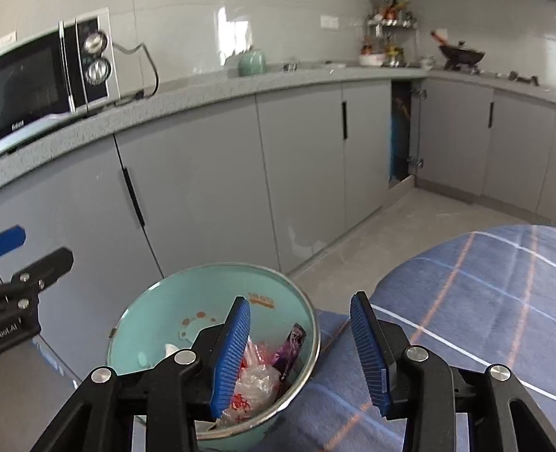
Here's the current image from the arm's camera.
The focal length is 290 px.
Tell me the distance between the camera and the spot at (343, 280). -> ~1.14 m
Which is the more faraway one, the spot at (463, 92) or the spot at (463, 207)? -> the spot at (463, 207)
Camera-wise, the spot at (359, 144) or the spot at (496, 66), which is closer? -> the spot at (359, 144)
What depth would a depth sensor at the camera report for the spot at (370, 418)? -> ~0.15 m
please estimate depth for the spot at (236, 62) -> ~1.26 m
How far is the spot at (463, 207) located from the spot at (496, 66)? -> ~1.09 m
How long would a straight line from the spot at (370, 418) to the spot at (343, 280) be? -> ~1.01 m
